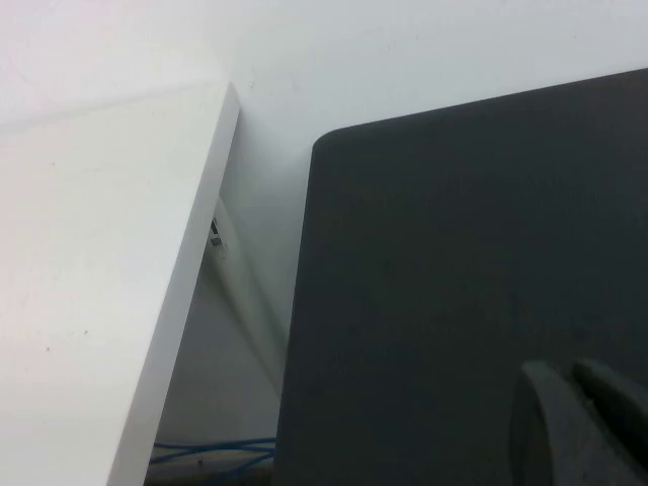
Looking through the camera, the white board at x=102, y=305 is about 19.6in away.
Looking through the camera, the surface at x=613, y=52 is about 24.3in away.
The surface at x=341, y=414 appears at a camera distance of 15.7in.
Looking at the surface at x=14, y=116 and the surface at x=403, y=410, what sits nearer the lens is the surface at x=403, y=410.
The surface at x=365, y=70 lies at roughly 24.7in from the camera.
